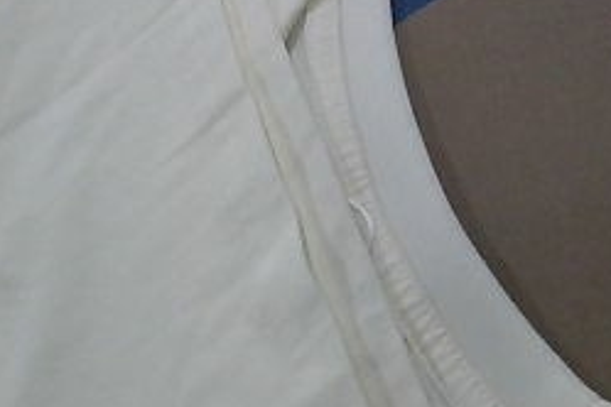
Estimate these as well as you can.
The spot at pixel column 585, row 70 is 0.0 centimeters above the work surface.
